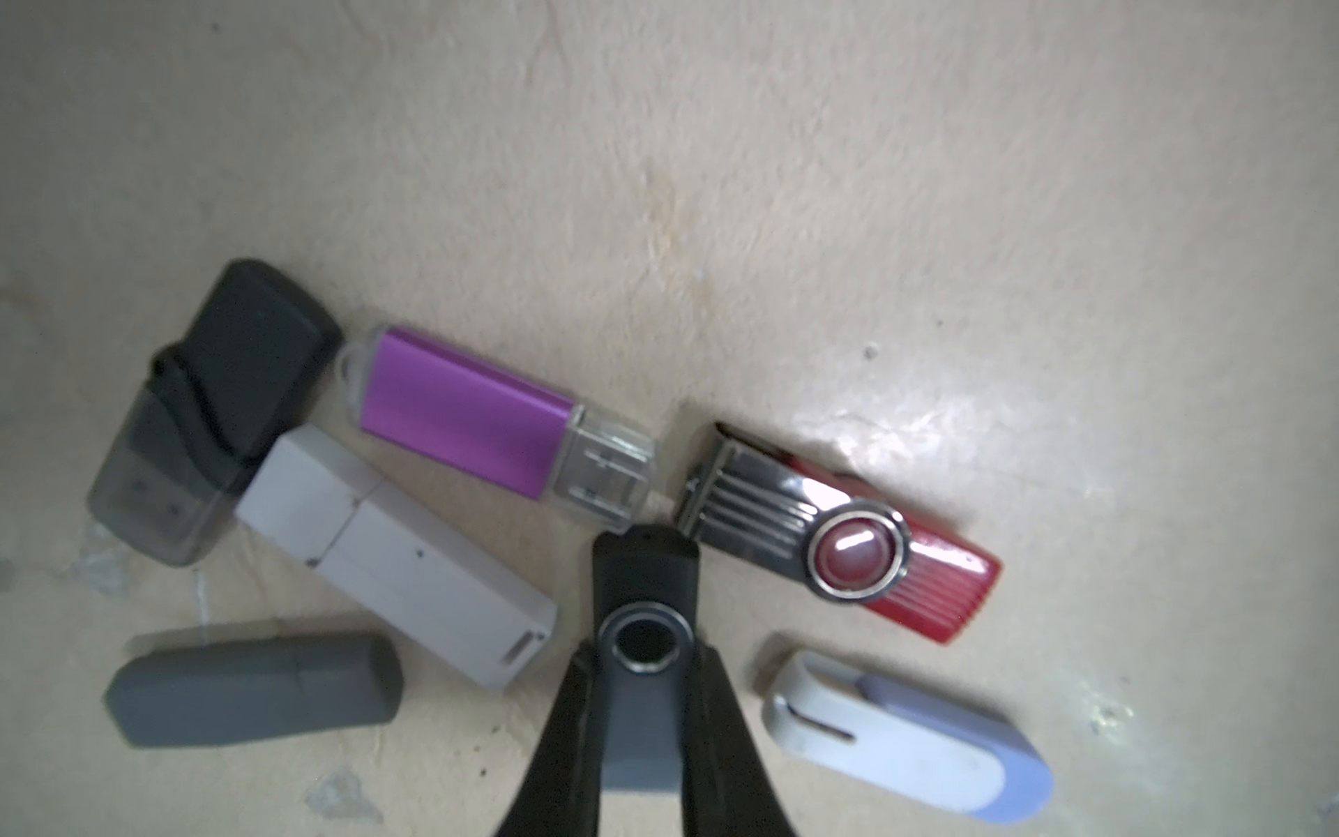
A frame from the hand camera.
Q1. Let me know whether the purple drive located at x=462, y=413 exceeds 3.6 cm in width.
A1. No

Q2. Between the counter located at x=869, y=181 and the red swivel drive located at x=856, y=543, how far is it? Tell me briefly.
A2. approx 5.1 cm

Q3. From this vantage point, how far off is the purple drive located at x=462, y=413? Tell me briefly.
A3. Approximately 7.1 cm.

